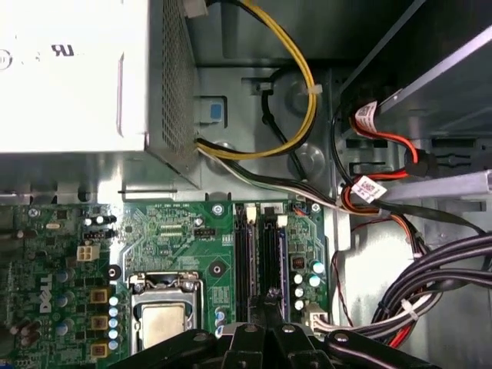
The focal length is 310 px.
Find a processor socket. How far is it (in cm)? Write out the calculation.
Position in the image: (166, 297)
Opposite edges: (132, 313), (203, 310)
Size in the image = sqrt((203 - 132)^2 + (313 - 310)^2) = 71 px
Real size ≈ 4.9 cm
Depth = focal length * real size / size in the image = 310 * 4.9 / 71 = 21.4 cm
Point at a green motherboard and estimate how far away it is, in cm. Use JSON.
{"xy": [82, 267], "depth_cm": 21.7}
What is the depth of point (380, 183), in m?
0.184
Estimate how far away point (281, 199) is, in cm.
23.0
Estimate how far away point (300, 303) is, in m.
0.211
